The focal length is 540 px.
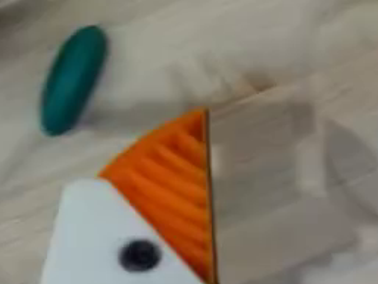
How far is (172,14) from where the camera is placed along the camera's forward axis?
0.458m

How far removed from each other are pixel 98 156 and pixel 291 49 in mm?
186

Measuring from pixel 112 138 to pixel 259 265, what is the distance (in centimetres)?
15.8

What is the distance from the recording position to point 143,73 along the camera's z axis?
1.484ft

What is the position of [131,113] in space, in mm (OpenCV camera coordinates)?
(-48, -23, 448)

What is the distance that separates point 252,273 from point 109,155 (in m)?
0.150

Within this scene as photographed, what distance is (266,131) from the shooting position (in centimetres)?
44.3

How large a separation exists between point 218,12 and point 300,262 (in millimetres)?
219

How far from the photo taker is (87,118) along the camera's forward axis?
44.8 centimetres

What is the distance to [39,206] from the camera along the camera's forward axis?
0.440 metres

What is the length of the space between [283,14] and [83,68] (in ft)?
0.576

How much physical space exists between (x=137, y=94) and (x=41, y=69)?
0.083 m

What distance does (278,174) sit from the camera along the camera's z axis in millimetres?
438

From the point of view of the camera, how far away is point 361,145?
43.9 cm

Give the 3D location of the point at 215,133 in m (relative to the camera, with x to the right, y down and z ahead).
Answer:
(0.022, -0.007, 0.443)

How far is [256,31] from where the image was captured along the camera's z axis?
454 mm

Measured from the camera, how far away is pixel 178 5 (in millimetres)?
459

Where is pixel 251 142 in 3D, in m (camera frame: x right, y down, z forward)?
(0.051, 0.000, 0.442)
